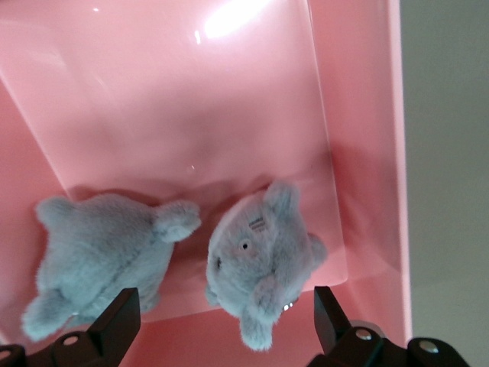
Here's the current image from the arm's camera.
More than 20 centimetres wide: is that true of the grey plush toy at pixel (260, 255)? No
